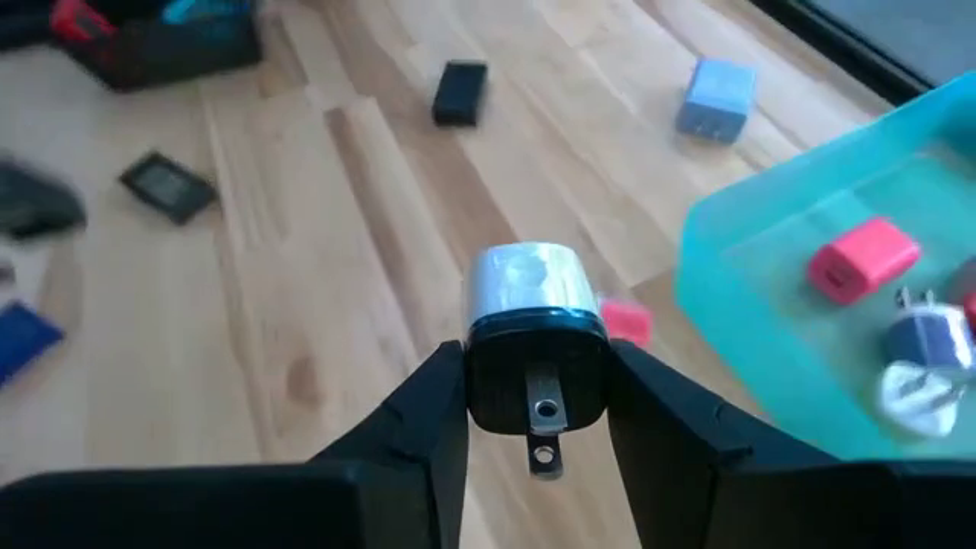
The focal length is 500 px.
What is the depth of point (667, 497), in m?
0.07
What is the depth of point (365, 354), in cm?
28.6
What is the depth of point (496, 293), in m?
0.10
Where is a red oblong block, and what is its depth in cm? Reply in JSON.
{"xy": [873, 252], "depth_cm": 26.9}
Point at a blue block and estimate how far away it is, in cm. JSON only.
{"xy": [717, 107], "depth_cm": 34.8}
